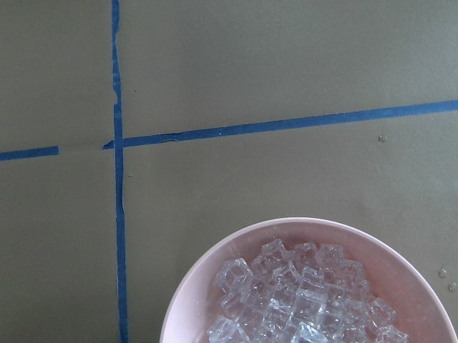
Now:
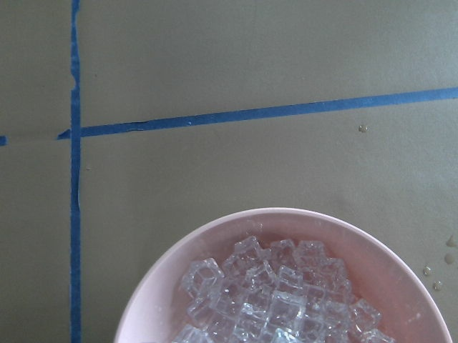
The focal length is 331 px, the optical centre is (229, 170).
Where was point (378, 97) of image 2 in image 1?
[397, 108]
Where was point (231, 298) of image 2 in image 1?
[259, 294]
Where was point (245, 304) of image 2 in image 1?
[272, 299]
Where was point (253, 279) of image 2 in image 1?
[279, 277]
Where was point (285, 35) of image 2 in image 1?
[309, 50]
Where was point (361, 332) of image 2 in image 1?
[377, 327]
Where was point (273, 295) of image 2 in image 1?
[296, 292]
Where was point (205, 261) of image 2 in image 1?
[235, 261]
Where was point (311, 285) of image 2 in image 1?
[332, 284]
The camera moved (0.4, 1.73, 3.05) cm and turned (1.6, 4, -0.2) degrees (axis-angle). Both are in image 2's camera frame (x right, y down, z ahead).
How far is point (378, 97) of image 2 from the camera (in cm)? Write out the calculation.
Same point in image 1: (397, 108)
Lens distortion: small
With the camera's turn undone = (397, 108) rotated by (-1.6, -4, 0.2) degrees = (368, 120)
Parallax in y = 120 − 97 = 23 px
Pixels from centre = 120 − 170 = -50 px
Depth = (focal length × move down − pixels from centre × move ahead) / parallax = (331 × 1.73 − (-50) × 3.05) / 23 = (572.63 − (-152.5)) / 23 = 725.13 / 23 = 31.5 cm
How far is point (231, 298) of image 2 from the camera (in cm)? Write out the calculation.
Same point in image 1: (259, 294)
Lens distortion: small
With the camera's turn undone = (259, 294) rotated by (-1.6, -4, 0.2) degrees = (236, 304)
Parallax in y = 304 − 298 = 6 px, too small to triangulate
Estimated depth ≈ 25.4 cm
